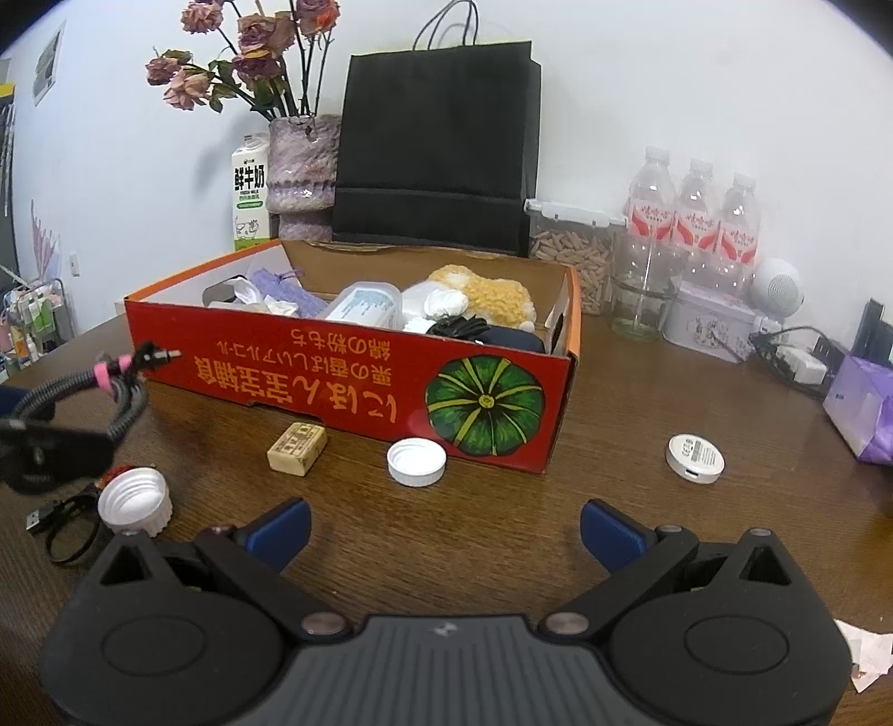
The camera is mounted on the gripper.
- Euclidean the round white tin at pixel 694,458–the black paper bag at pixel 435,167: 426 mm
- Euclidean the vase at pixel 303,173–the red cardboard box at pixel 312,379: 426 mm
- Euclidean the tan eraser block at pixel 297,448–the white bottle cap at pixel 416,460: 64 mm
- the milk carton at pixel 250,196 depth estimate: 562 mm
- the white bottle cap at pixel 416,460 breadth: 31 mm
- the tan eraser block at pixel 297,448 vs the vase at pixel 303,173 nearer camera: the tan eraser block
